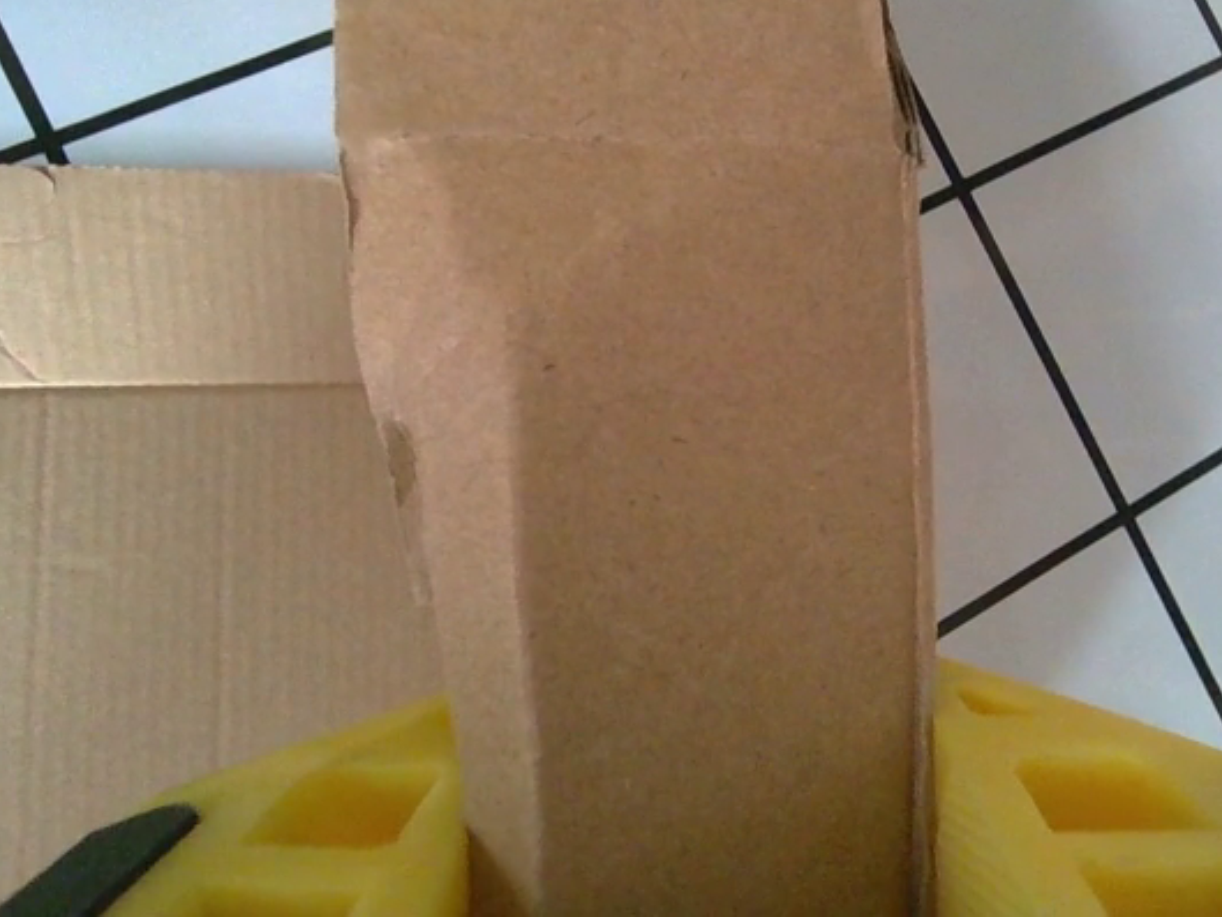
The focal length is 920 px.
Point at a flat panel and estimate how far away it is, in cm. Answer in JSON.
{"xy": [167, 502], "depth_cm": 20.2}
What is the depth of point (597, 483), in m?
0.063
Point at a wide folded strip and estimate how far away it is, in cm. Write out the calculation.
Location: (631, 271)
Endpoints: (365, 377), (926, 347)
Apparent size = sqrt((926 - 365)**2 + (377 - 347)**2) = 562 px
Physical size ~ 4.1 cm
Distance from the camera = focal length * physical size / apparent size = 920 * 4.1 / 562 = 6.7 cm
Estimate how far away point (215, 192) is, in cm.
21.0
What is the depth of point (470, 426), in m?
0.062
